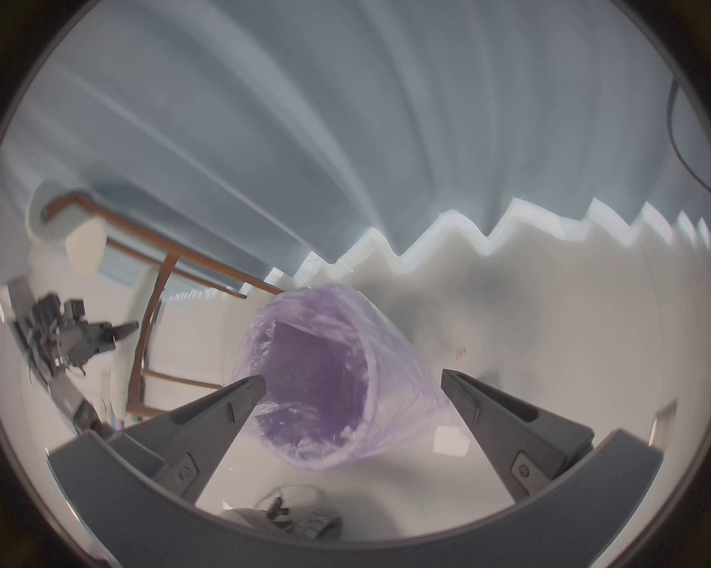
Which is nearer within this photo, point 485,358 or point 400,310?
point 485,358

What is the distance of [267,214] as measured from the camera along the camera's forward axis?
0.358 m

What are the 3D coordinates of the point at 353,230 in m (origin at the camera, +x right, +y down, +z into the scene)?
(-0.004, -0.143, 0.502)

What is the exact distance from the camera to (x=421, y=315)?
413 millimetres

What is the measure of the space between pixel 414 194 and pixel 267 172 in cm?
28.3

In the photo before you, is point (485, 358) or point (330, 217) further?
point (330, 217)

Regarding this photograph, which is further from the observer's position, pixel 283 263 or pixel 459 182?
pixel 283 263

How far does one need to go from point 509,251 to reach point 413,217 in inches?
9.00

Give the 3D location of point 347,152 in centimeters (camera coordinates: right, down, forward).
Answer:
(-1.1, -18.1, 23.1)

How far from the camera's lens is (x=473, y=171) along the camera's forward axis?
0.266 m

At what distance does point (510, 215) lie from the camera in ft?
1.178

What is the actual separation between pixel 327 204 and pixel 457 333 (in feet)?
1.295

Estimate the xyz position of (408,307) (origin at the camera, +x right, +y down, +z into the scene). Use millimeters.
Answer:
(124, 53, 436)

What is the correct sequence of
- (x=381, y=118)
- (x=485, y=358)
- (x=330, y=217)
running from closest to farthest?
(x=381, y=118) < (x=485, y=358) < (x=330, y=217)

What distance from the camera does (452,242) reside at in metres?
0.436

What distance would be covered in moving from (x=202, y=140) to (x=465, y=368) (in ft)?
2.025

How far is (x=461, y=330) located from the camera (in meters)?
0.358

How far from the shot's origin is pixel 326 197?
1.307 ft

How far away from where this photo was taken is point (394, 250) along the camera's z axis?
0.438 meters

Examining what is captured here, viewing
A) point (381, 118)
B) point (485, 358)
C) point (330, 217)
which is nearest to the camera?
point (381, 118)

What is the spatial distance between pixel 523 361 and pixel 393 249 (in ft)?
1.170

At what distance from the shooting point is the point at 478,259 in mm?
388

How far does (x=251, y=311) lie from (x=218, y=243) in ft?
1.054
